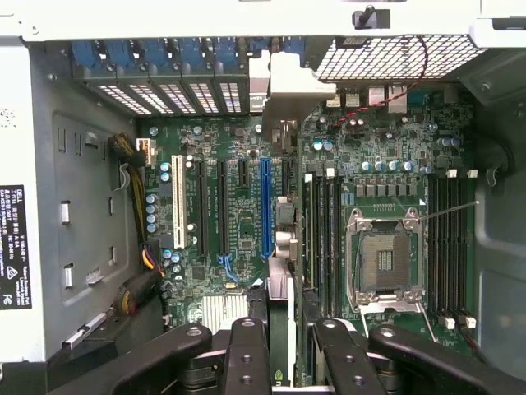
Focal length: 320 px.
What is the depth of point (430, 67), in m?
0.24
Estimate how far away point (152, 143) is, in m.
0.29
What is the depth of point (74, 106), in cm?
20.1
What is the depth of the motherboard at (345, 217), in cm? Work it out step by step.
True span ≈ 31.4 cm
Endpoints: (147, 213), (472, 221)
Span in the image = √((472 − 147)² + (221 − 213)²) = 325 px
Depth = focal length × true span / span in the image = 320 × 31.4 / 325 = 30.9 cm
